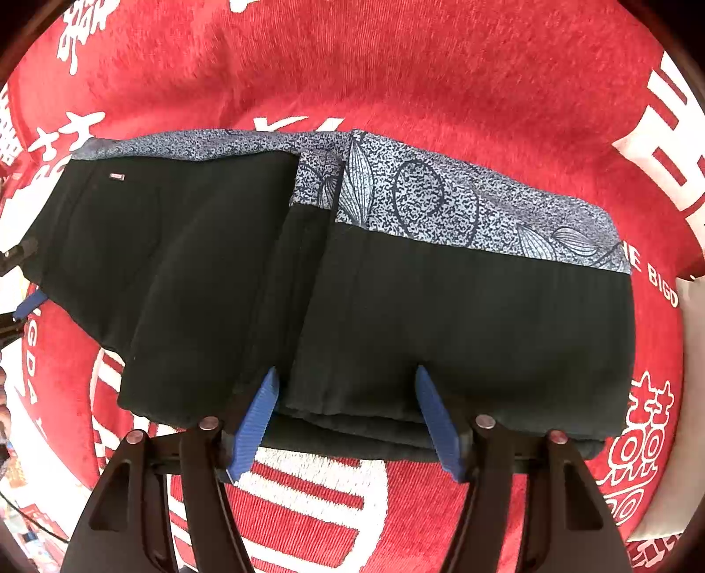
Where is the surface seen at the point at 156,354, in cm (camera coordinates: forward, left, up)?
(12.8, 11.0, -3.0)

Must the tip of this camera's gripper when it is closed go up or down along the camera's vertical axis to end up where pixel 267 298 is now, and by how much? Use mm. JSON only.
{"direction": "up", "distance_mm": 38}

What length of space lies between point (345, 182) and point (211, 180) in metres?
0.10

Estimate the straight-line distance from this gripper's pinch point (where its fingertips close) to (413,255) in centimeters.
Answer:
7.0

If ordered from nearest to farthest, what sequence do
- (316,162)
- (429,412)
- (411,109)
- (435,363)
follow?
(429,412) < (435,363) < (316,162) < (411,109)

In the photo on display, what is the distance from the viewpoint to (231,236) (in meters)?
0.15

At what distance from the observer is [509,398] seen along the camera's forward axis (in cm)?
11.2

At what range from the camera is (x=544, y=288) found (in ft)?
0.42

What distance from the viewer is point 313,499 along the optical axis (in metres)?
0.12

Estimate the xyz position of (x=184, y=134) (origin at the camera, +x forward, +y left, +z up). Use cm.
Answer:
(16.9, 13.9, 14.4)

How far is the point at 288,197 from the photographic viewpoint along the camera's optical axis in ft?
0.50

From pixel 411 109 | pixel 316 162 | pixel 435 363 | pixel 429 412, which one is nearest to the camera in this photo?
pixel 429 412

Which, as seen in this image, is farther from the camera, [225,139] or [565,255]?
[225,139]

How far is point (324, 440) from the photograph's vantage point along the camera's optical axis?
0.13 meters

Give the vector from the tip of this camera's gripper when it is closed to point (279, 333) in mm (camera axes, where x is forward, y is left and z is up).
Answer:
(6, 35, 20)

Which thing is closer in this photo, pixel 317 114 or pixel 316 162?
pixel 316 162

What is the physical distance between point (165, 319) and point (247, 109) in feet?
0.77

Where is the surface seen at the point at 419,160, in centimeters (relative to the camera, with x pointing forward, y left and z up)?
(14.0, -4.3, 8.3)

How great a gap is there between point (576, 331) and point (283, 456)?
0.19 metres

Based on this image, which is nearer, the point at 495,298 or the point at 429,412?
the point at 429,412

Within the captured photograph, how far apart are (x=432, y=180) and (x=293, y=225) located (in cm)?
8.4

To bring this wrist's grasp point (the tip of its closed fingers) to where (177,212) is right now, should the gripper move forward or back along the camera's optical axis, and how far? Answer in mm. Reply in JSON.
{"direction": "forward", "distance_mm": 38}

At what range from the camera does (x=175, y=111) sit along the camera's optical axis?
217 millimetres

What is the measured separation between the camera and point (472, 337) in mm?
124

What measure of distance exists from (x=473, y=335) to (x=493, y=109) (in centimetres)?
18.9

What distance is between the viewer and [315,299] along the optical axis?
0.13 metres

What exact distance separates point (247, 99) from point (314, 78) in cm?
8.3
